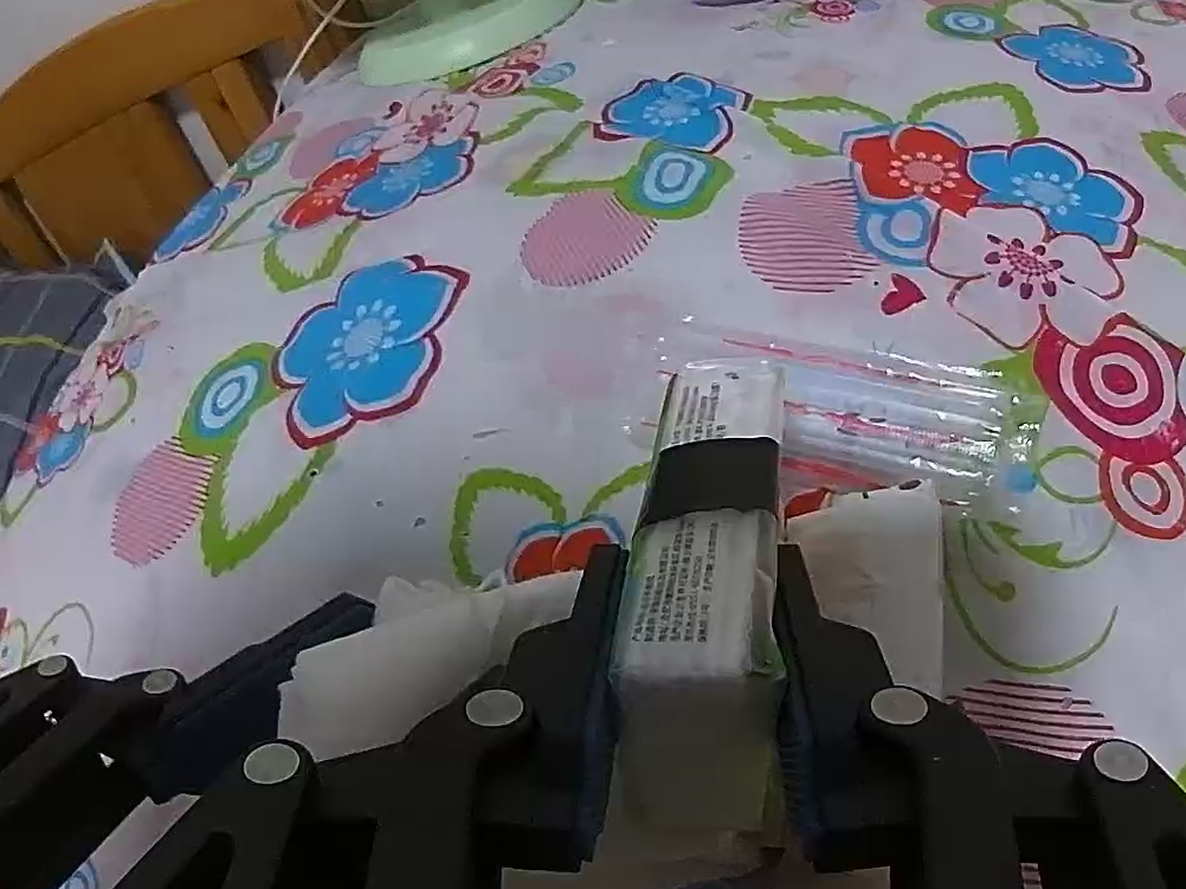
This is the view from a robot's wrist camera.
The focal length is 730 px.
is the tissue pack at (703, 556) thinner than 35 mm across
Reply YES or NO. YES
